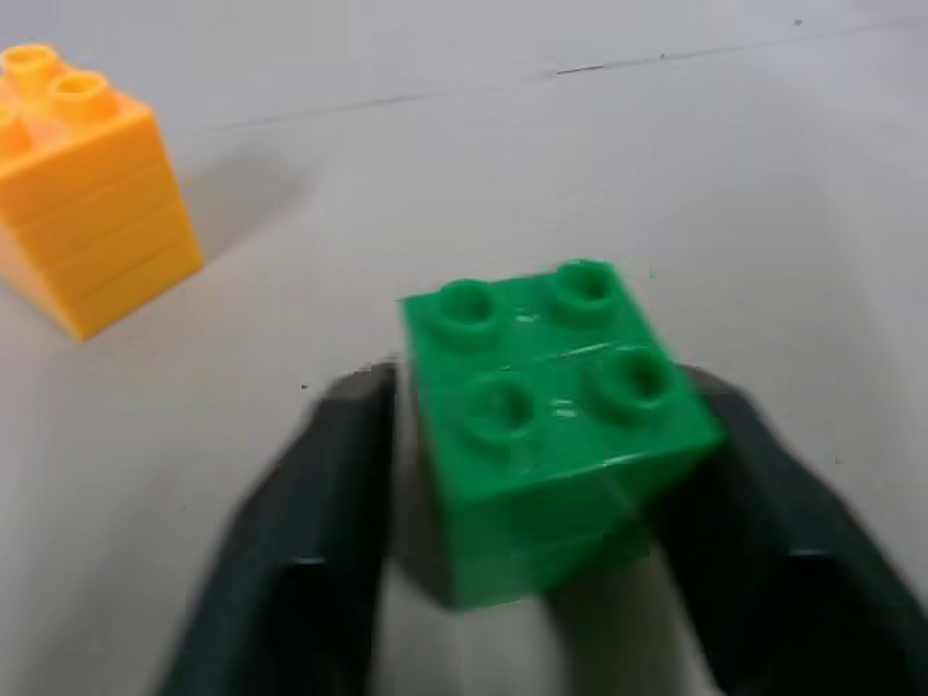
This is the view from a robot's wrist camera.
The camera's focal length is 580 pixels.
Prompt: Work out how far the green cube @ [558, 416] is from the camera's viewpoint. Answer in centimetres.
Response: Approximately 6.9 cm.

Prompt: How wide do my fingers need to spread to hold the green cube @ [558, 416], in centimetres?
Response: 3.5 cm, roughly.

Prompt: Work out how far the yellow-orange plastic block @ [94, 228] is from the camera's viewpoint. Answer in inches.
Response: I'd say 4.3 in.

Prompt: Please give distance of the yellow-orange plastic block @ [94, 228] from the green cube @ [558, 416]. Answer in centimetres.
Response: approx 9.7 cm

